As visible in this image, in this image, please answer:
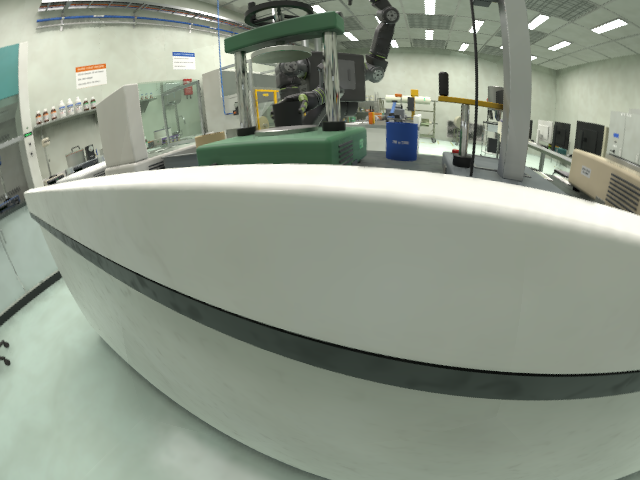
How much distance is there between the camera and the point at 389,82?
809.0 centimetres

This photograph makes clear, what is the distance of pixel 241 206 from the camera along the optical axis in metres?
0.129

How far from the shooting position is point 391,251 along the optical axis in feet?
0.358

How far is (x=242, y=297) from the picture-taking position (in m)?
0.165

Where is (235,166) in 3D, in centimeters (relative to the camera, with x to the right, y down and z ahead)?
(-5.8, -5.0, 16.7)

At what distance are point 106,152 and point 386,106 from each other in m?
9.744

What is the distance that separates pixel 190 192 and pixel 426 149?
23.565ft

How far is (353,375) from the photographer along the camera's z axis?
162 mm

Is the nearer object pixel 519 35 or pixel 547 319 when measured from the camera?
pixel 547 319

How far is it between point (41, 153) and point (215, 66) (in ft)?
11.183

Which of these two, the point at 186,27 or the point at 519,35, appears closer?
the point at 519,35

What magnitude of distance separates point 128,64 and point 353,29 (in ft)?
19.681

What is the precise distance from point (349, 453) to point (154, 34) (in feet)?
15.731

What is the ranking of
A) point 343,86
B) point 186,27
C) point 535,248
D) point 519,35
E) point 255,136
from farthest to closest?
point 186,27 → point 343,86 → point 255,136 → point 519,35 → point 535,248

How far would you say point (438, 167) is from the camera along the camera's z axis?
580 millimetres

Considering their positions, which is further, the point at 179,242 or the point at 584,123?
the point at 584,123

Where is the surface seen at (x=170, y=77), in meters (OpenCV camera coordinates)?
(-2.345, -2.549, 3.071)

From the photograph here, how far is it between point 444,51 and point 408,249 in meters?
10.332

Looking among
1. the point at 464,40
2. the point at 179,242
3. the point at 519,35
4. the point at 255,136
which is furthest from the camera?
the point at 464,40

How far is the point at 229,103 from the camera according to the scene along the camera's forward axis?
3514mm

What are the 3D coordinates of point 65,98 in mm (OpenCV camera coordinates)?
(-2997, -1666, 1681)

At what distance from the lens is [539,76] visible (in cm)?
561.8

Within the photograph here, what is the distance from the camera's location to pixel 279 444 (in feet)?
1.506
